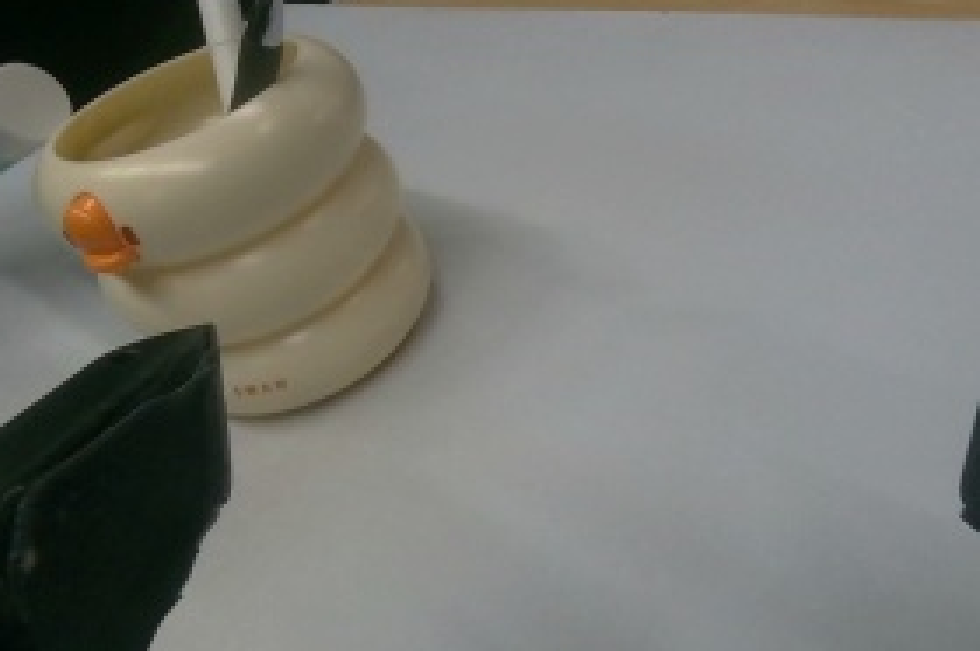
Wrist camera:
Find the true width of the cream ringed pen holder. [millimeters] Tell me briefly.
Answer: The cream ringed pen holder has a width of 94 millimeters.
